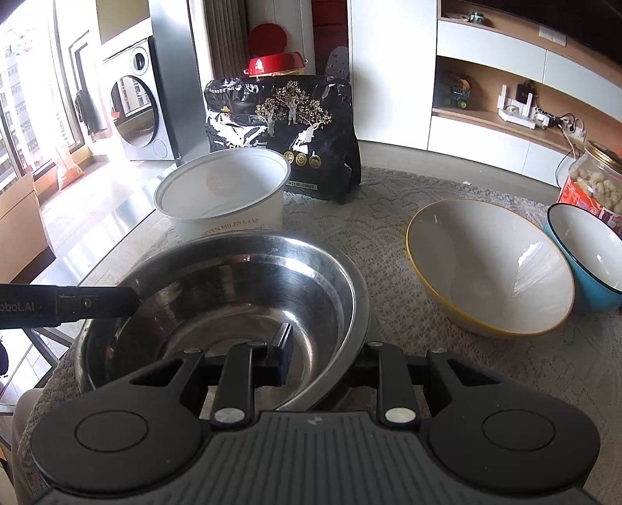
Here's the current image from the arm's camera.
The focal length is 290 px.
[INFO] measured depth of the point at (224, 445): 5 cm
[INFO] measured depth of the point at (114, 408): 5 cm
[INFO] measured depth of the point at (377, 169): 43 cm
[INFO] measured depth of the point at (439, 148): 142 cm
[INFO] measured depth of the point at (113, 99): 141 cm
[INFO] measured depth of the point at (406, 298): 26 cm
